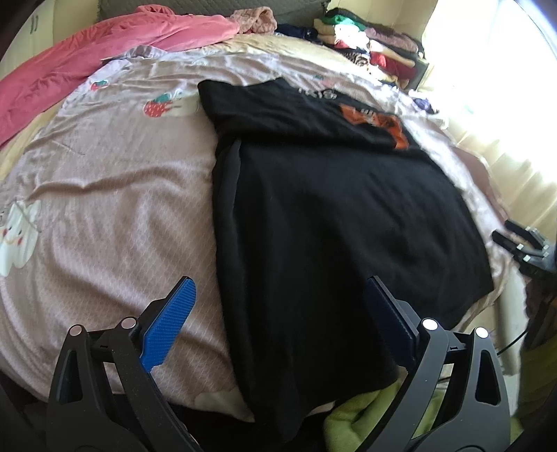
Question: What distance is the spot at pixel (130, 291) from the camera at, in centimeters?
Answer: 11.4 centimeters

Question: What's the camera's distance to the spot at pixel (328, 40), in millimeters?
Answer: 1253 millimeters

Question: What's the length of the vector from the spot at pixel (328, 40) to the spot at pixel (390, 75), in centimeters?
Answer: 60.8 centimeters

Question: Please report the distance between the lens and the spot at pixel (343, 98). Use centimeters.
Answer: 37.8 centimeters

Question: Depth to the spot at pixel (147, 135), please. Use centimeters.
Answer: 20.7 centimeters

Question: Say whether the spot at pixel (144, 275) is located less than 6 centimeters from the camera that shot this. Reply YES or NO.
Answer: NO

